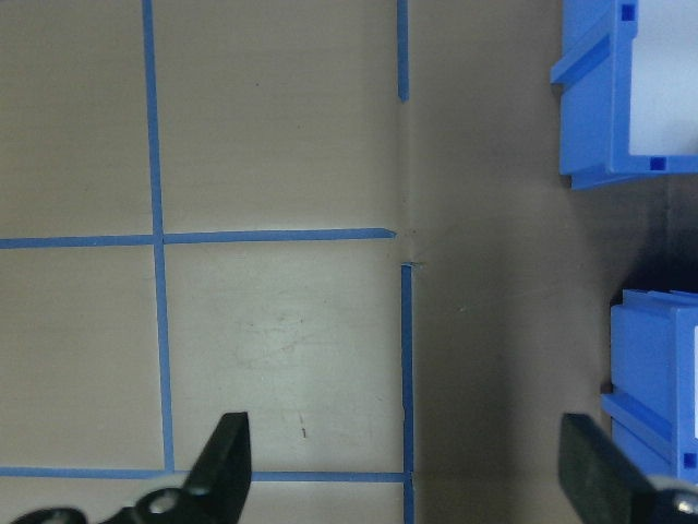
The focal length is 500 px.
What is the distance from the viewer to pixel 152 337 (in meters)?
0.502

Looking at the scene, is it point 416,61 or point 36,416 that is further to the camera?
point 36,416

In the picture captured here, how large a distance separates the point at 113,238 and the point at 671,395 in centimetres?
49.3

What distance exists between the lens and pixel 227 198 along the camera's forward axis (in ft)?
1.601

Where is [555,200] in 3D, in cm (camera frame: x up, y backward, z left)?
(5.7, -46.4, -18.6)

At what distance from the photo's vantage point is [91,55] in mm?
489

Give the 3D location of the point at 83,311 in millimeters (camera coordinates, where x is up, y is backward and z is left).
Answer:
(-49, -506, 271)

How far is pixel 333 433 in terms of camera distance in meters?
0.494

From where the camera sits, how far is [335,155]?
477 millimetres

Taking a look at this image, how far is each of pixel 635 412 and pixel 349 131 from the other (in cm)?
33.9

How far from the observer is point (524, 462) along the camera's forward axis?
0.481 meters

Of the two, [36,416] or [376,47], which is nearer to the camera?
[376,47]

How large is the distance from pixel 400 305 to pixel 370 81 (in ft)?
0.695

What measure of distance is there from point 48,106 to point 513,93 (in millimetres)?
447

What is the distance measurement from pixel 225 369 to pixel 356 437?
0.145 metres

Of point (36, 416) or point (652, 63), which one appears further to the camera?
point (36, 416)

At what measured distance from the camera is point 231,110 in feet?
1.582

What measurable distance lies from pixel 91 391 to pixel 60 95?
296mm

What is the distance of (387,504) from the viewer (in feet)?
1.620

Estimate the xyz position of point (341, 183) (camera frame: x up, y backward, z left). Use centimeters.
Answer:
(7.5, -47.8, 1.1)

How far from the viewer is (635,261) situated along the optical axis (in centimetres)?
46.2
